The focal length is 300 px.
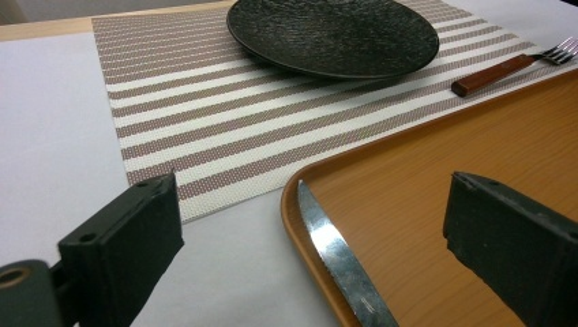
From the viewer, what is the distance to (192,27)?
319mm

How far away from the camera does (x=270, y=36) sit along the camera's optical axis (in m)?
0.29

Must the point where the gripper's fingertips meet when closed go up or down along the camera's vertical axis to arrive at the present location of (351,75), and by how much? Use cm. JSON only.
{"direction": "up", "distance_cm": 7.7}

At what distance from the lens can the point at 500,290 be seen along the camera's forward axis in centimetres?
7.5

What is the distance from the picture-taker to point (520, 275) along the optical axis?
6.9 centimetres

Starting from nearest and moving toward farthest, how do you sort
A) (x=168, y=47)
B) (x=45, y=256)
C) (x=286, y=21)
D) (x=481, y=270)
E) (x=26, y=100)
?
(x=481, y=270), (x=45, y=256), (x=26, y=100), (x=168, y=47), (x=286, y=21)

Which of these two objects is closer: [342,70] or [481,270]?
[481,270]

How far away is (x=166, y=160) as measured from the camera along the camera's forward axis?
7.37 inches

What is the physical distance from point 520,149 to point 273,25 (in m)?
0.25

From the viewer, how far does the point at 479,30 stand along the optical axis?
0.38 metres

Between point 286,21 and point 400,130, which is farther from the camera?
point 286,21

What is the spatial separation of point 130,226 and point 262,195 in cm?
11.0

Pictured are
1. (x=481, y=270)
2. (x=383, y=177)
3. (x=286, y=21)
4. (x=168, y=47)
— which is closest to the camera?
(x=481, y=270)

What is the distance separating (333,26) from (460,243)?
291mm

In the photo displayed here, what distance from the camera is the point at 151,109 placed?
0.22 metres

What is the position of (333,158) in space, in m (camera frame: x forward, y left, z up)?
(0.182, -0.027, 0.003)

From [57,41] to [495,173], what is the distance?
0.39 meters

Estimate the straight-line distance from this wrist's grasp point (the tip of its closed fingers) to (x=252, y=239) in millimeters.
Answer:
60

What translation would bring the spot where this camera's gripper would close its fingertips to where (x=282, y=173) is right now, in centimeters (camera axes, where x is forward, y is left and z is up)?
(7.4, 1.3, 0.1)

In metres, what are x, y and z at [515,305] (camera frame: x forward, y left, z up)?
(0.071, -0.055, -0.034)

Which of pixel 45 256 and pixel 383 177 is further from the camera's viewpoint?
pixel 383 177

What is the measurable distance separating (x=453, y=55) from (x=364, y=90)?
14.3 centimetres

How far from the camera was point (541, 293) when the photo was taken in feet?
0.21

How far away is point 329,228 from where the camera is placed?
0.509ft

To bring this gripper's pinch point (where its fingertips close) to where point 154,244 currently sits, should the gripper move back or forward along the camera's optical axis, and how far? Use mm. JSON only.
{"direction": "back", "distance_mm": 38}

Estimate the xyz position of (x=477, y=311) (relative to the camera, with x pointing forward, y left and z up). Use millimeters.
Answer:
(136, -87, -68)

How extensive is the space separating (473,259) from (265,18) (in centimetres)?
29.8
